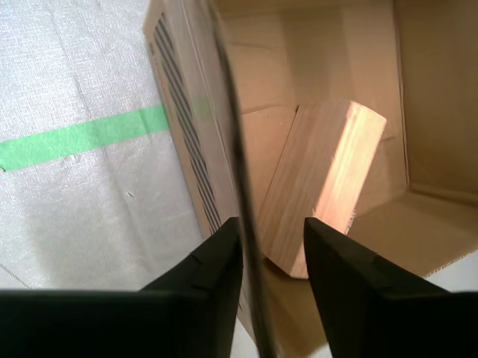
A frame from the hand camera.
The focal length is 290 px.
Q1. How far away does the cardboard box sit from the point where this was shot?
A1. 27.9 centimetres

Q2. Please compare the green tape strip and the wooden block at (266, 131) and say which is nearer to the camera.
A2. the green tape strip

